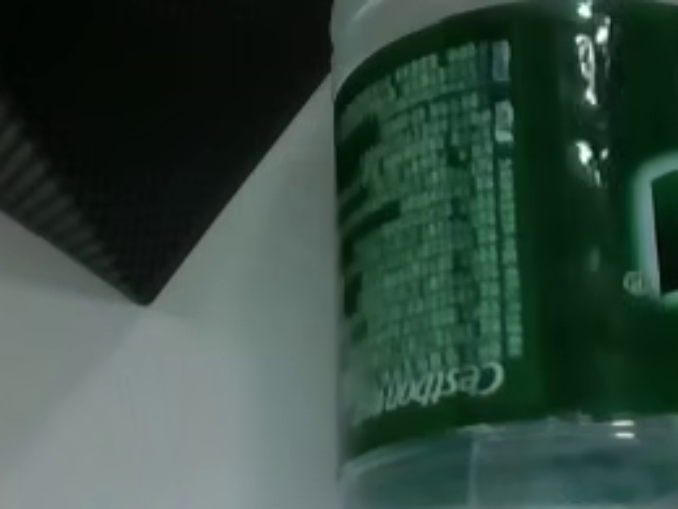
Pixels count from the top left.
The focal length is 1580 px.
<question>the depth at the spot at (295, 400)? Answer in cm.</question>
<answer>Maybe 24.5 cm.</answer>
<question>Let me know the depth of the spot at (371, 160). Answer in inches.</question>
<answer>7.6 in or so.</answer>
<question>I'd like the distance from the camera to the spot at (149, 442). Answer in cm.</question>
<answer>Maybe 24.6 cm.</answer>
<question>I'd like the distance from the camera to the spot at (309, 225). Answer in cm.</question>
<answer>The camera is 25.5 cm from the spot at (309, 225).</answer>
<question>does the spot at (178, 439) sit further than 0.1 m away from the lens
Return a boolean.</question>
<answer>True</answer>
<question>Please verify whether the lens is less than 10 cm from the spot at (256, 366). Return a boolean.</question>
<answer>False</answer>
